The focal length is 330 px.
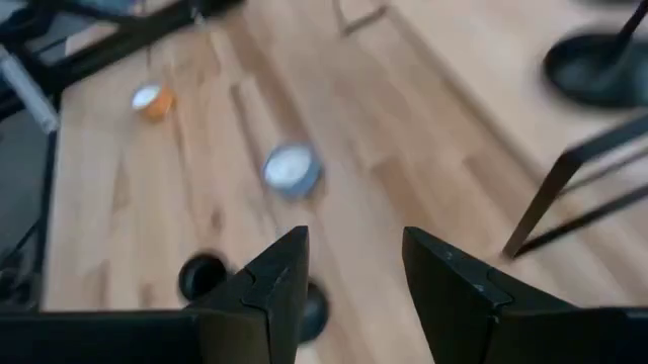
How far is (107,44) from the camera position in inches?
25.60

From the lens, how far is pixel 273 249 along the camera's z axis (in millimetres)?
85

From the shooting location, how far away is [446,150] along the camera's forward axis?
383 millimetres

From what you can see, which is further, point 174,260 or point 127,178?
point 127,178

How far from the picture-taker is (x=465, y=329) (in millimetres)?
68

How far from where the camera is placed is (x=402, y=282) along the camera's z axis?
32.9 centimetres

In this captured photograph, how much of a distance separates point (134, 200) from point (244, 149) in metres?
0.18

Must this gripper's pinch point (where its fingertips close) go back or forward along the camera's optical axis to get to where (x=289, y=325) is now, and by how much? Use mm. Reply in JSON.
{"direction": "back", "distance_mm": 33}

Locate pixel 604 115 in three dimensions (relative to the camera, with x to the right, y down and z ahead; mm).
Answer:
(167, -41, 198)

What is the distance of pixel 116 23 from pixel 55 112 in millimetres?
207

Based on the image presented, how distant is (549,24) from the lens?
24.0 cm

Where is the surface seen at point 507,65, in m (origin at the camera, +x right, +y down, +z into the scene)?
(0.127, -0.085, 0.234)

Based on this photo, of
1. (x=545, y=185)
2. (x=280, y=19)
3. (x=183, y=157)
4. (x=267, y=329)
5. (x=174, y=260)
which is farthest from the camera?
(x=280, y=19)

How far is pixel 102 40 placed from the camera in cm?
66.2

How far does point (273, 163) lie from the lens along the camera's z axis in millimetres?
393

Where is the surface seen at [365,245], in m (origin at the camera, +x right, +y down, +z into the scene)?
(0.037, 0.067, 0.356)

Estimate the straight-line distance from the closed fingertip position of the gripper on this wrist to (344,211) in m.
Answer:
0.27

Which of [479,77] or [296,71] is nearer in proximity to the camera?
[479,77]

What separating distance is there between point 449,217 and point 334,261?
13.0 cm

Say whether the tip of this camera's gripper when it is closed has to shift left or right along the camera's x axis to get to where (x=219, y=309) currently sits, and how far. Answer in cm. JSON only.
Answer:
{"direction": "left", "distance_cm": 3.0}

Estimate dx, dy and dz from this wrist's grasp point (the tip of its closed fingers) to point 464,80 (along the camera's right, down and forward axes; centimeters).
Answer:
(8.6, -9.3, 12.8)

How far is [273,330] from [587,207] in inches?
14.37

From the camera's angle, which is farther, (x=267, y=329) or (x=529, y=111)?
(x=529, y=111)

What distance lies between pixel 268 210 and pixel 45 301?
32.1 cm

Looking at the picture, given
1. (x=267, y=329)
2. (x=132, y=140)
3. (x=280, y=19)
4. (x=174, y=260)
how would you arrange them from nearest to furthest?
(x=267, y=329)
(x=174, y=260)
(x=132, y=140)
(x=280, y=19)

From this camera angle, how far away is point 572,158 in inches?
6.24

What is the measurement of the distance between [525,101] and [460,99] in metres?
0.20
